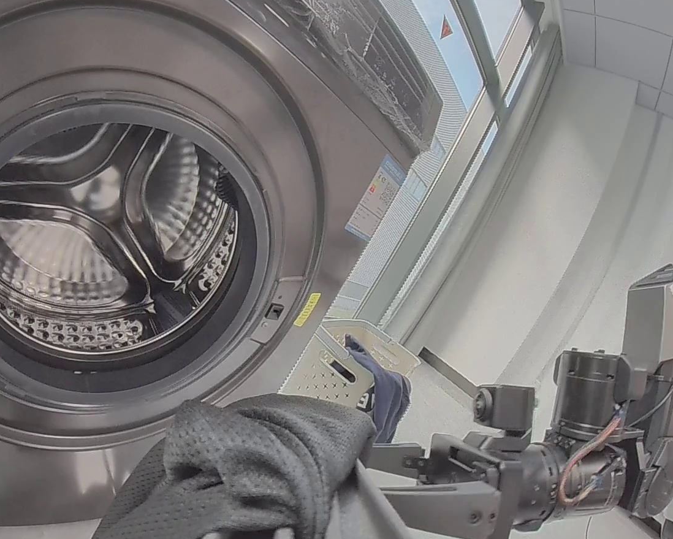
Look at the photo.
The spot at (547,219) or the spot at (71,15), which one's closer? The spot at (71,15).
What distance is the spot at (312,108) from the camera at? 1 ft.
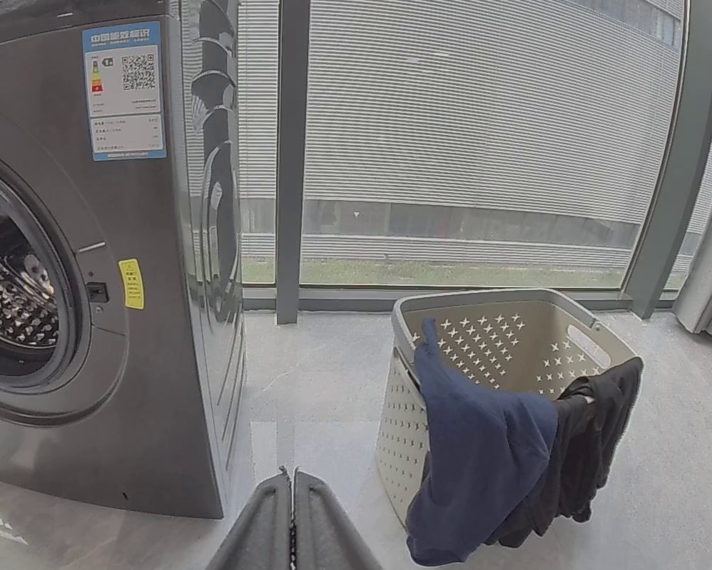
The spot at (491,211) or the spot at (135,407), which one's closer? The spot at (135,407).
What distance is the spot at (603,161) from the camera at? 4 ft.
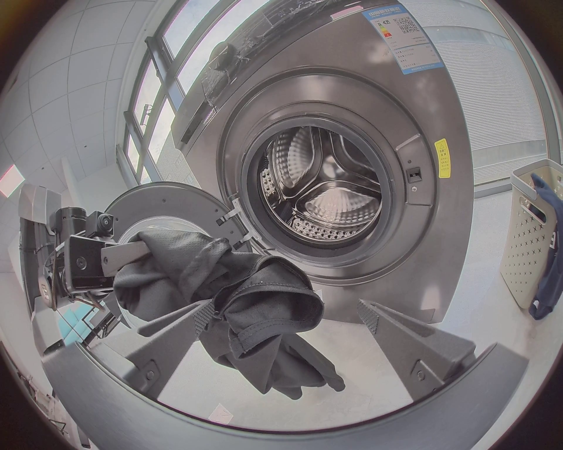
The spot at (327,330) or the spot at (385,311), which one's closer? The spot at (385,311).
What distance is the spot at (318,209) from the camera at? 2 ft.
